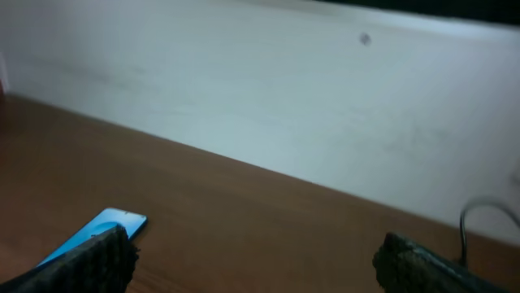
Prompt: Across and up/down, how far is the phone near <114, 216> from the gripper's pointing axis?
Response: 0.225 m left, 0.201 m down

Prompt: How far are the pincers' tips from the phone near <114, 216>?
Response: approx. 0.394 m

